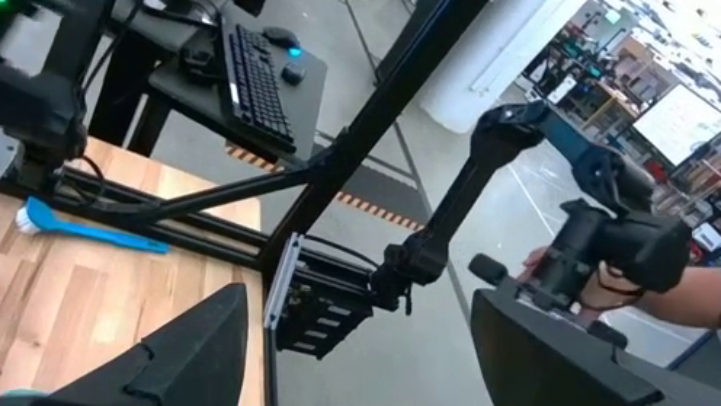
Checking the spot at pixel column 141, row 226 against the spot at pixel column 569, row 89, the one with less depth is the spot at pixel column 141, row 226.
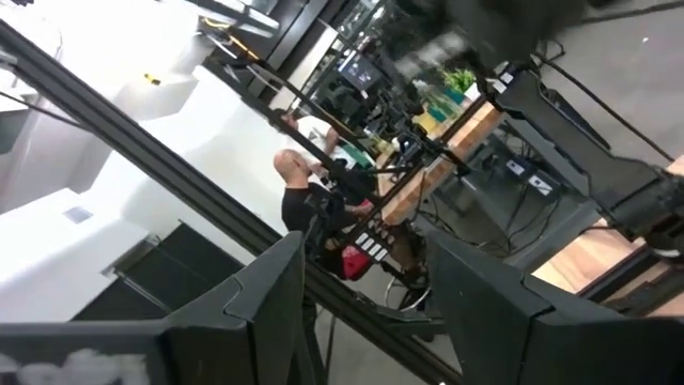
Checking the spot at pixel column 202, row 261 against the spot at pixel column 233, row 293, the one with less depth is the spot at pixel column 233, row 293.
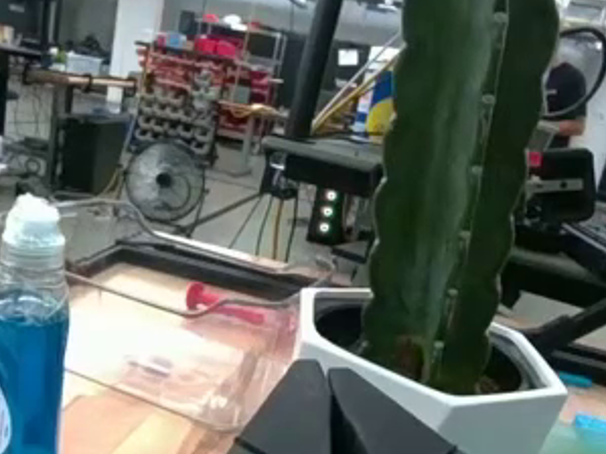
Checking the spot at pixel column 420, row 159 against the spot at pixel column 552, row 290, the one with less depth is the spot at pixel column 420, row 159.
